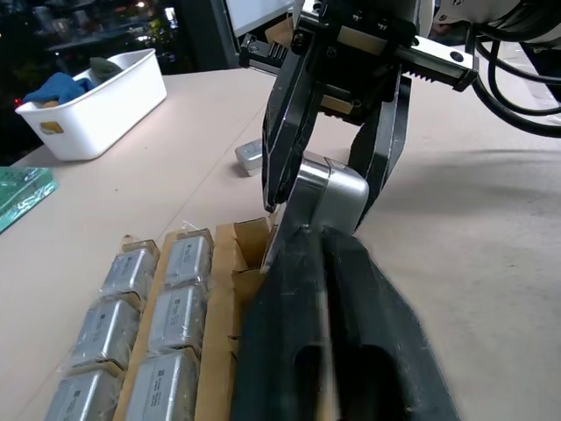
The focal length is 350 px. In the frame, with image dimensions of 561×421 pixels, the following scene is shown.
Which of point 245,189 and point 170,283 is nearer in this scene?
point 170,283

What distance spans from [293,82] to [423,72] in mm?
55

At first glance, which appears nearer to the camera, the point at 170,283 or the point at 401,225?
the point at 170,283

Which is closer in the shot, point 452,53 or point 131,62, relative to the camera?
point 452,53

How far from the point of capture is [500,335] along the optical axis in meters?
0.20

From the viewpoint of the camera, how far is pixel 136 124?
59.2 cm

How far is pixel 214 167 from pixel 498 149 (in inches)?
11.99

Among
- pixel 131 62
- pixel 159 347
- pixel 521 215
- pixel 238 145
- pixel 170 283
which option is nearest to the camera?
pixel 159 347

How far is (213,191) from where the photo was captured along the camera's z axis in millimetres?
380

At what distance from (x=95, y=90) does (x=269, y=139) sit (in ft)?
1.55

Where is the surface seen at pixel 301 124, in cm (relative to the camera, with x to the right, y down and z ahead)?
(0.8, -3.2, 12.6)

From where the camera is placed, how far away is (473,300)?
0.22 meters

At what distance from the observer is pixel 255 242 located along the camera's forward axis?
259 mm

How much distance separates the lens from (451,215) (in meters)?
0.28

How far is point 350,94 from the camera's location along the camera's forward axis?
14.8 cm

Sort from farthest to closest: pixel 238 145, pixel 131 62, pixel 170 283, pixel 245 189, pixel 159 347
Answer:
pixel 131 62 → pixel 238 145 → pixel 245 189 → pixel 170 283 → pixel 159 347

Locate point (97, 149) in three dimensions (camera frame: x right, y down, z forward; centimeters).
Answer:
(-27.0, -9.5, 50.8)

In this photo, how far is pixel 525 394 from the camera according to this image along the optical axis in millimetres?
174

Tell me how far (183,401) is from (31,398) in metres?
0.14

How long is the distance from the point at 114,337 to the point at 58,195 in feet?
1.11

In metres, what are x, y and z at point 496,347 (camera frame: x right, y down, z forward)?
(0.122, 0.076, 0.195)

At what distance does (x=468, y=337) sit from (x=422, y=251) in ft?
0.24

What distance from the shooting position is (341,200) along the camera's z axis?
0.337 ft
